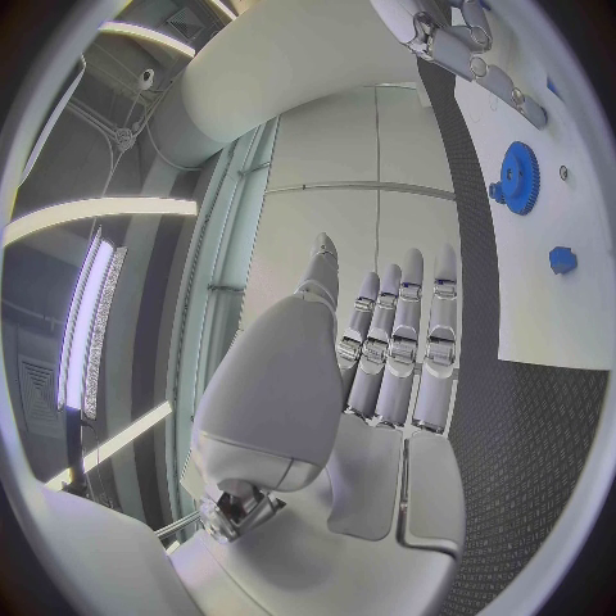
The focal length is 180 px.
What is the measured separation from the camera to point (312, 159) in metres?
1.078

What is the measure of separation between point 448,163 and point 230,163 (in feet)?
7.262

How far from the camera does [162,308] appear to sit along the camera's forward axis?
1493 mm

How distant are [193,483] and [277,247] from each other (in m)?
1.352

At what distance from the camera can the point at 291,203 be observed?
1110mm

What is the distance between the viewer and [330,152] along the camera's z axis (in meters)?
1.033

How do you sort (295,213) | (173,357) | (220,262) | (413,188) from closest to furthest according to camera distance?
(413,188), (295,213), (173,357), (220,262)

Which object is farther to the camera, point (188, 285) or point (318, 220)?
point (188, 285)

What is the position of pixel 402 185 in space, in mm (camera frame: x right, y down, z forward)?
(554, -611, 857)

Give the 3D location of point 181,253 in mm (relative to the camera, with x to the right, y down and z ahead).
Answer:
(-1349, -490, 1484)

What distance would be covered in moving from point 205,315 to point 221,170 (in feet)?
4.536

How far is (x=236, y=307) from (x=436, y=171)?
6.252 feet

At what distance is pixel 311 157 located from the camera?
108.4 centimetres

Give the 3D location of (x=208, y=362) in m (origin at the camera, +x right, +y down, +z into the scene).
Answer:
(-1.187, 0.473, 1.784)

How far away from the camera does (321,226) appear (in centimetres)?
101.9

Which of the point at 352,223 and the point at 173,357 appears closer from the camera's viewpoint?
the point at 352,223

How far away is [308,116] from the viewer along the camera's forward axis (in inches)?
44.30

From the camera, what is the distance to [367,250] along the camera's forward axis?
2.979 ft

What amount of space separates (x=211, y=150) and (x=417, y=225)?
6.658 feet

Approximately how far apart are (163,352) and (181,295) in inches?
20.99

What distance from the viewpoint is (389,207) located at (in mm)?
878

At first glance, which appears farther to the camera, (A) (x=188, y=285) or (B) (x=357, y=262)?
(A) (x=188, y=285)

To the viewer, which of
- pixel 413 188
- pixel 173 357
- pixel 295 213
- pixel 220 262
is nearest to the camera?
pixel 413 188
